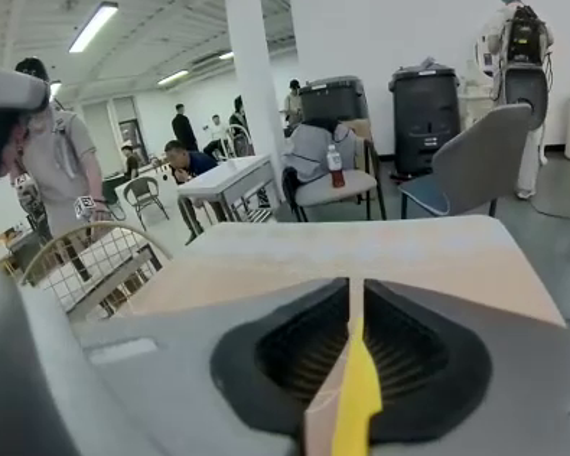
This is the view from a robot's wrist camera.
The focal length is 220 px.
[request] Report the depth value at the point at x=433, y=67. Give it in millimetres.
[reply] 1041 mm
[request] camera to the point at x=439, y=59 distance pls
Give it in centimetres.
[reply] 139.0 cm
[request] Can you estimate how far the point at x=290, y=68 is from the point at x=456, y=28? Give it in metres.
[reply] 3.921 m
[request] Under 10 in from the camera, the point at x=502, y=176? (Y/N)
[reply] N
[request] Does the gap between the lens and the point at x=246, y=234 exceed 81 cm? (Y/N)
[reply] N
